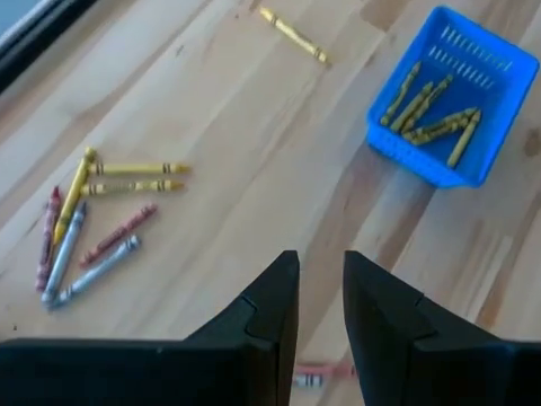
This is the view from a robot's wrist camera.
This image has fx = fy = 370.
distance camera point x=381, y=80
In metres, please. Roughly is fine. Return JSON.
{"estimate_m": 0.39}
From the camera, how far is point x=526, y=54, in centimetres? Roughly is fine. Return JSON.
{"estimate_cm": 33}
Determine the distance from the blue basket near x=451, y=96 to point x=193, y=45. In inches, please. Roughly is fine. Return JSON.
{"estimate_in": 11}
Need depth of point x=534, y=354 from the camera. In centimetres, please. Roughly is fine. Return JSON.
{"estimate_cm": 3}
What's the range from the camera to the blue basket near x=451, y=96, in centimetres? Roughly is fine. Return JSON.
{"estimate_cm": 38}
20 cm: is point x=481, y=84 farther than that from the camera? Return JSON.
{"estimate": true}
